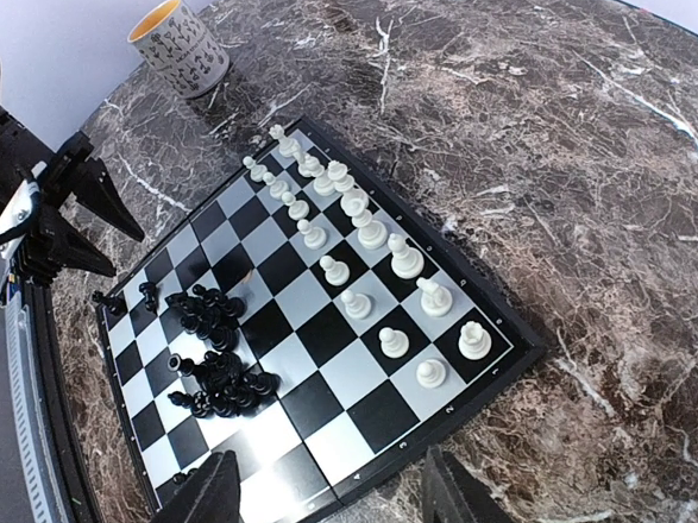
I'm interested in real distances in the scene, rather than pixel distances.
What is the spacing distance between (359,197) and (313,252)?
0.05 meters

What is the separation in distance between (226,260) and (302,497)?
183 mm

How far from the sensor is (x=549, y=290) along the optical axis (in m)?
0.23

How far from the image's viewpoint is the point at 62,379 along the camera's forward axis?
0.35 m

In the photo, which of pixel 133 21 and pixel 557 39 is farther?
pixel 133 21

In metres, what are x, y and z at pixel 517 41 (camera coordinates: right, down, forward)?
(0.159, -0.205, 0.321)

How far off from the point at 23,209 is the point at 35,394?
310mm

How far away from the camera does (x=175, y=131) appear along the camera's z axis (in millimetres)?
466

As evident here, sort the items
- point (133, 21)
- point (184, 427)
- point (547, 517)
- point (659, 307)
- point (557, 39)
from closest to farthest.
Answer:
1. point (547, 517)
2. point (659, 307)
3. point (184, 427)
4. point (557, 39)
5. point (133, 21)

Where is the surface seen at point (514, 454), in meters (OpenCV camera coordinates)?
(0.091, 0.105, 0.194)

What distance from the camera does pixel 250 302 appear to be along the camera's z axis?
28.2 cm

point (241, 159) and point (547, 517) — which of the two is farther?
point (241, 159)

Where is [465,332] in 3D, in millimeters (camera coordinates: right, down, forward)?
(57, 34, 192)

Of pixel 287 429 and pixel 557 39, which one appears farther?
pixel 557 39

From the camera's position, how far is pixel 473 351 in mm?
204

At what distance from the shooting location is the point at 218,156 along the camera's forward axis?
40.3 cm

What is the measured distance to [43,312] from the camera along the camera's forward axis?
0.42 metres

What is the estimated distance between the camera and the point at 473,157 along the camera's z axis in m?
0.28

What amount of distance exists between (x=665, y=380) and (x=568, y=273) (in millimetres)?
89

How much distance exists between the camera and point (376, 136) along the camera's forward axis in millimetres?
330

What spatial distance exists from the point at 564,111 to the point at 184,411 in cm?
36.3

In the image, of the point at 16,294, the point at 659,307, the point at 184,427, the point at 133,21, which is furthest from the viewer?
the point at 133,21

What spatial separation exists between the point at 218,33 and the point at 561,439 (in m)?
0.68
